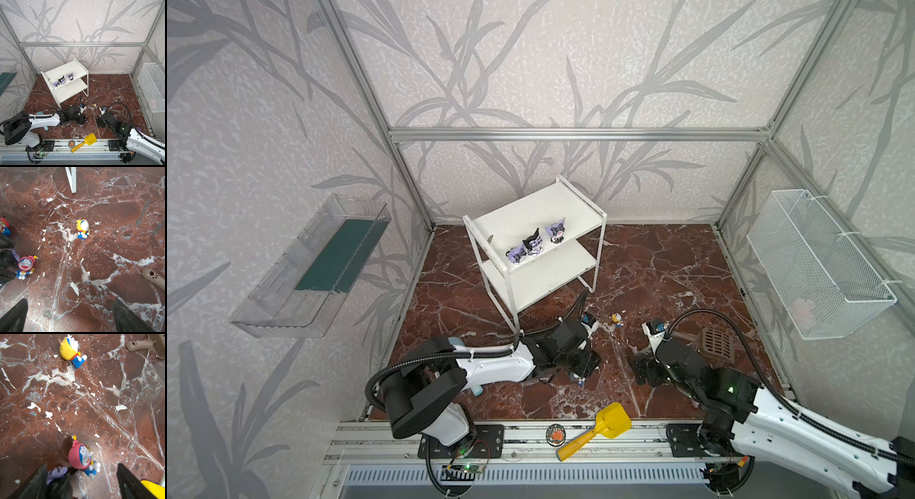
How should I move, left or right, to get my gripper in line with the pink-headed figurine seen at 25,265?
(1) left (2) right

1

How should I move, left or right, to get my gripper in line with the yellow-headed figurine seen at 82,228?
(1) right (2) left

1

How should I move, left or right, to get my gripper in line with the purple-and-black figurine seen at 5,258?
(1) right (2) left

2

